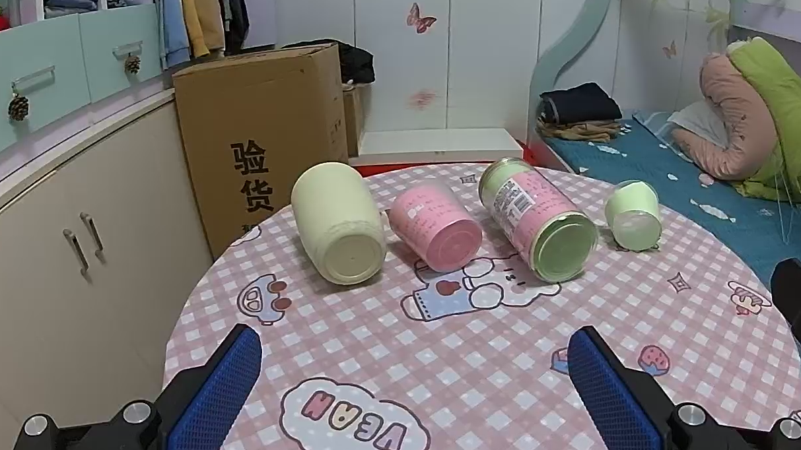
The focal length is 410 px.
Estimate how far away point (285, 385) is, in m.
0.247
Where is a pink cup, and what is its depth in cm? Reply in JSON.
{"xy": [430, 219], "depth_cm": 33.7}
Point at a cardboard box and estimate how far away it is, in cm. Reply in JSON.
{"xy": [353, 91], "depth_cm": 140.3}
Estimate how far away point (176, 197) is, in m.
1.019
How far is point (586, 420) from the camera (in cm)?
21.2
